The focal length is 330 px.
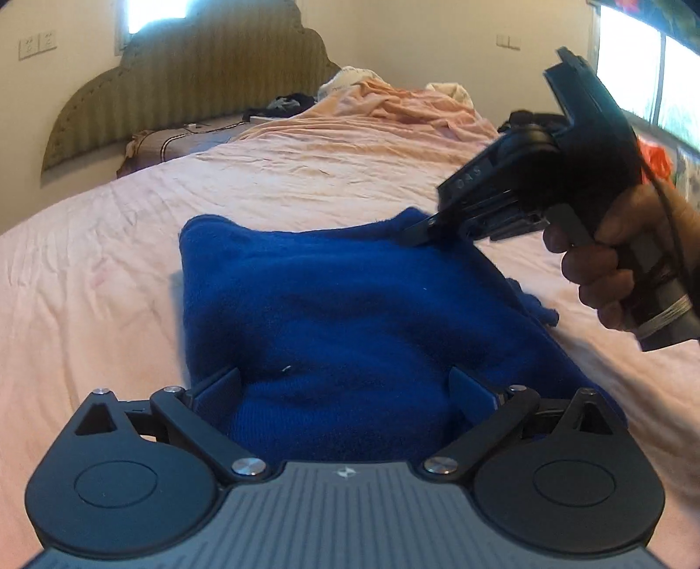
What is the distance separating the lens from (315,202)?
0.378 m

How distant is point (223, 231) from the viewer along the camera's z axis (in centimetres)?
21.8

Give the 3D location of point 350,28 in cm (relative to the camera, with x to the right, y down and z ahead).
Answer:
(4.4, -199.3, 188.7)

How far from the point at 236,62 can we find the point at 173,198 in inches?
56.92

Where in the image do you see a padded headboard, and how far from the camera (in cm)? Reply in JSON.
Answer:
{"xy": [188, 83], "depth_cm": 116.3}

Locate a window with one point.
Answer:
[647, 61]

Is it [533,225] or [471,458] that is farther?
[533,225]

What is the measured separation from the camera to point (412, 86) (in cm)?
200.3

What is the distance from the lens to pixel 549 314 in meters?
0.214

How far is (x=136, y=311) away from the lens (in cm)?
20.0

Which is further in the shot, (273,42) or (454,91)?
(273,42)

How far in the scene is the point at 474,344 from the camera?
6.17 inches

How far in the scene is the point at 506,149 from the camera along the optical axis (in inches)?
5.70

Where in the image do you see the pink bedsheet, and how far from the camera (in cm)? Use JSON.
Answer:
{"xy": [109, 272], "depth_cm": 23.6}

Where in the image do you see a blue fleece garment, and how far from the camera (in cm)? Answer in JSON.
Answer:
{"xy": [332, 298], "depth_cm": 16.5}

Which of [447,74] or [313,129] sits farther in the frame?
[447,74]

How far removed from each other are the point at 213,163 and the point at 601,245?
0.573m

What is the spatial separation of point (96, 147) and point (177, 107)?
0.430 meters

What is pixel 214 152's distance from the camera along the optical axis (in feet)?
1.904

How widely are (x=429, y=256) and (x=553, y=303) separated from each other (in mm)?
133

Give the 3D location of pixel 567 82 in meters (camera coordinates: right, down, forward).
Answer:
(0.137, -0.129, 0.135)
